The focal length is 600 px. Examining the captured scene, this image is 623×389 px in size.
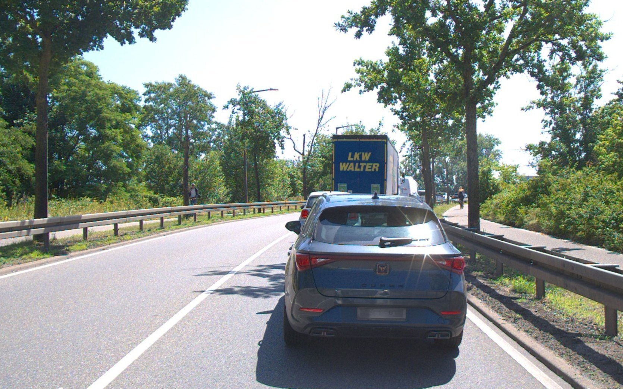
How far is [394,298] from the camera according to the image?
189 inches

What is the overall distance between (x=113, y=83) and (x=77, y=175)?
8856 mm

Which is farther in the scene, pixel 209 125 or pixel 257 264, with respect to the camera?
pixel 209 125

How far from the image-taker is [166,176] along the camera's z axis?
52.7 m

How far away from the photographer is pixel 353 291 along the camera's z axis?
484cm

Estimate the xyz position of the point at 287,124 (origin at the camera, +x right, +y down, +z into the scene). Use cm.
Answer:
(-192, -538, 4880)

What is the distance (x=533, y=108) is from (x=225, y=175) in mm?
33000

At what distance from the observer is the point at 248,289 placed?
923 centimetres

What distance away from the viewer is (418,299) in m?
4.87

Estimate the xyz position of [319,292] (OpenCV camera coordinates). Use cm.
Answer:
(7, 79, 509)

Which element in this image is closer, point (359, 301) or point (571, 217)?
point (359, 301)

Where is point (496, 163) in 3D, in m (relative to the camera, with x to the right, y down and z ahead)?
(12.63, -2.06, 40.88)

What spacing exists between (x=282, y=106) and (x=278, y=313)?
33107 mm

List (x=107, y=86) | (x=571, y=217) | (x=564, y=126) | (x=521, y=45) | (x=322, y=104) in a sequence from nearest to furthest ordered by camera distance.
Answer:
(x=521, y=45) → (x=571, y=217) → (x=564, y=126) → (x=107, y=86) → (x=322, y=104)

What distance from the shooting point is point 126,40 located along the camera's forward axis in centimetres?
1595

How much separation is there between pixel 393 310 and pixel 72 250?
10.6 meters

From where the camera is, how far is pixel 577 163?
24.0 meters

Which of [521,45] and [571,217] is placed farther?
[571,217]

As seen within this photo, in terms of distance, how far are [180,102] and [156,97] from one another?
323 centimetres

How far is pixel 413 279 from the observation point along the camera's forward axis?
4.85 metres

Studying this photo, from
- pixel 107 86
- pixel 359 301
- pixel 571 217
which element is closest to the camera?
pixel 359 301

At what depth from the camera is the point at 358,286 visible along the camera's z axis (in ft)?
15.9

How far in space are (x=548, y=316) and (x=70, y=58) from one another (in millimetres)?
13167
